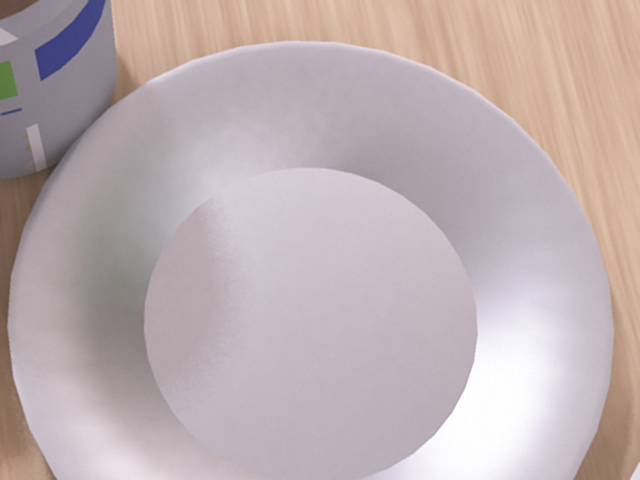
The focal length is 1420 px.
Question: camera to pixel (x=147, y=347) distance pls
In centimeters, please.
Answer: Around 44.1 centimetres

Question: Is the gap between the camera and the plate seen at (x=309, y=282) smaller than 100 centimetres?
Answer: Yes

Question: I need to know: is pixel (x=174, y=76) over 90 centimetres from the camera?
Answer: No

